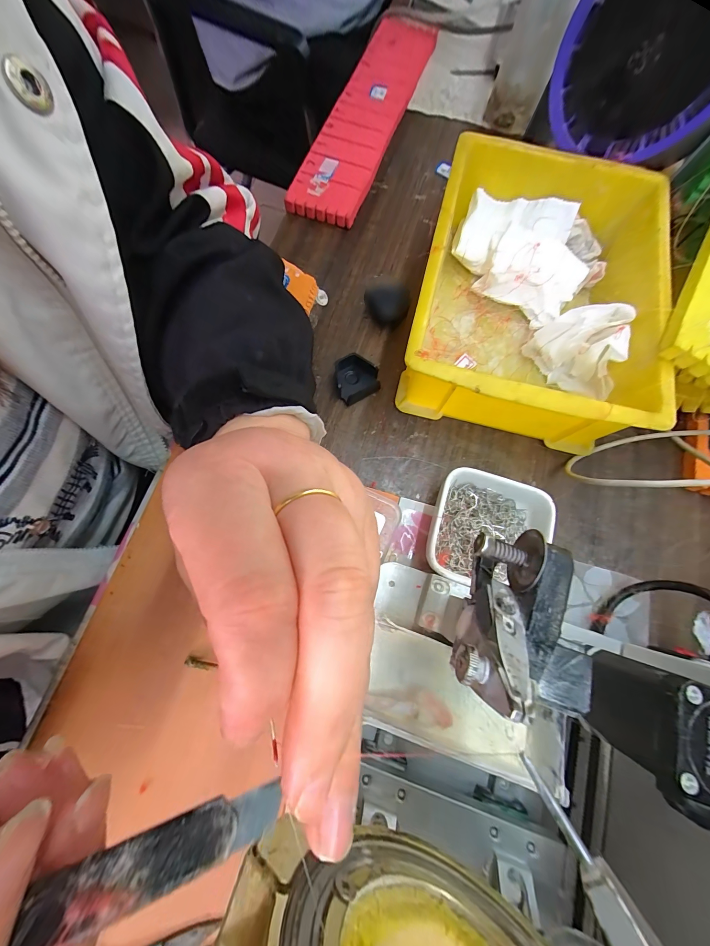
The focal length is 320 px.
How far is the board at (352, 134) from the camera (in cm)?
36.5
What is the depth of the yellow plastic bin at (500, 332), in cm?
27.2
